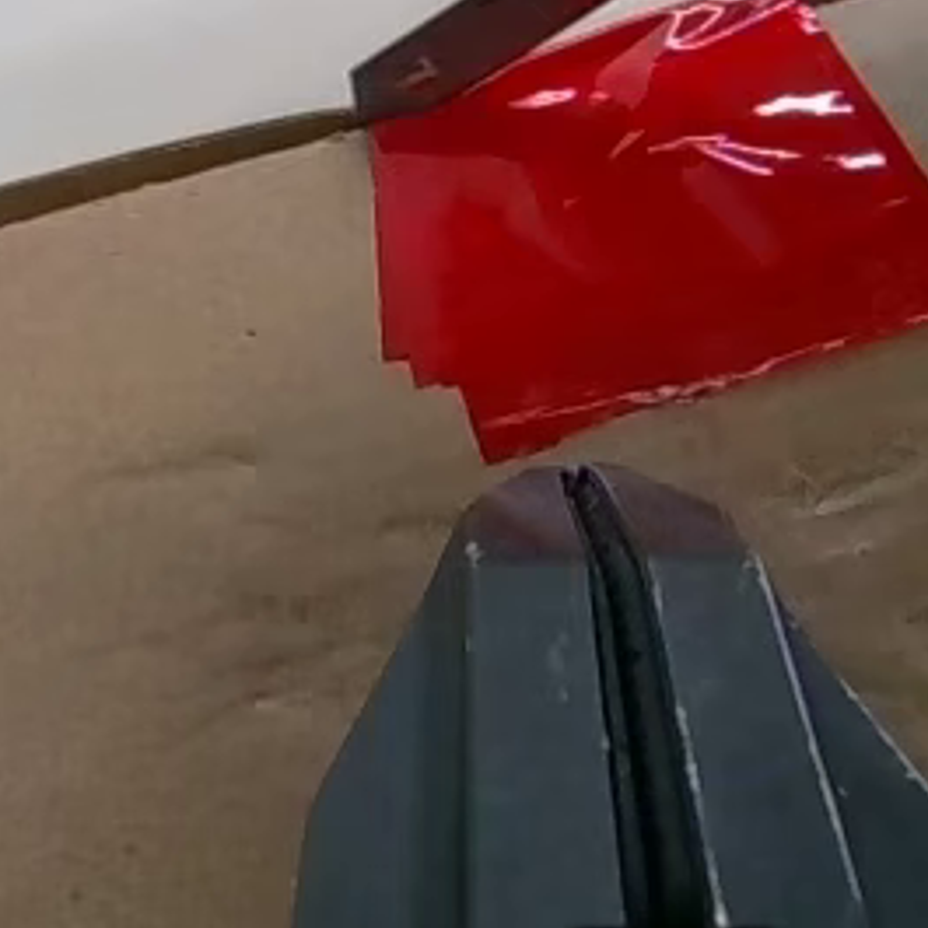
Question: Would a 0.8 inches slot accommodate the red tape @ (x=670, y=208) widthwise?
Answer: no

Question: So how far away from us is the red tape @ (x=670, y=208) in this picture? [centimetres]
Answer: 12.8 centimetres

